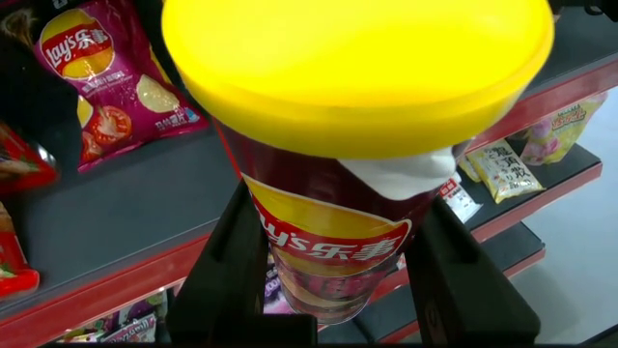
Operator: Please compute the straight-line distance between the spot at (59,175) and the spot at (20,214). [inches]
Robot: 2.4 inches.
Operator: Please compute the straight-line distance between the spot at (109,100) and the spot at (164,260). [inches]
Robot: 8.0 inches.
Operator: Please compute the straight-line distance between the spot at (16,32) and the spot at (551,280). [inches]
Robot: 61.9 inches.
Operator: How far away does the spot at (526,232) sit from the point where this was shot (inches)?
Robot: 44.8 inches.
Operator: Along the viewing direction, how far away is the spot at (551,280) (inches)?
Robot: 45.5 inches.
